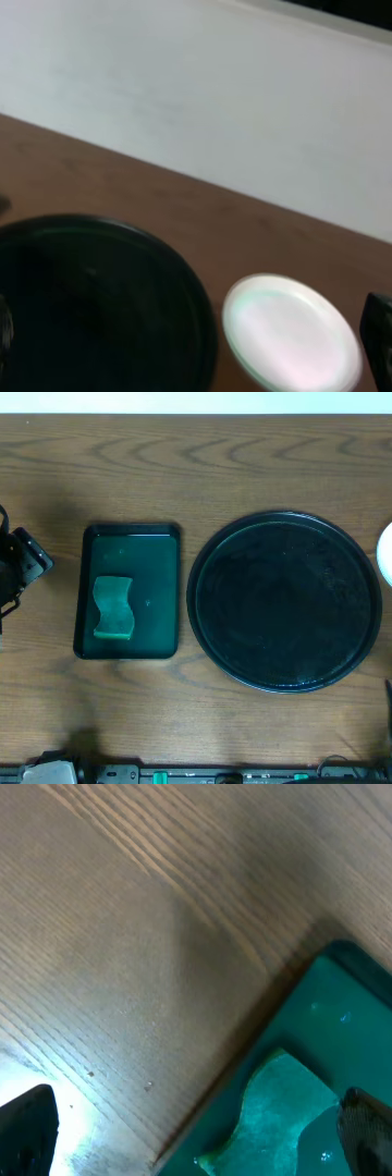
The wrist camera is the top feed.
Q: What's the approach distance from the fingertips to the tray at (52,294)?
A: Close to 0.295 m.
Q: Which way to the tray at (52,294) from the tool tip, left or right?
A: Left, as far as I can tell.
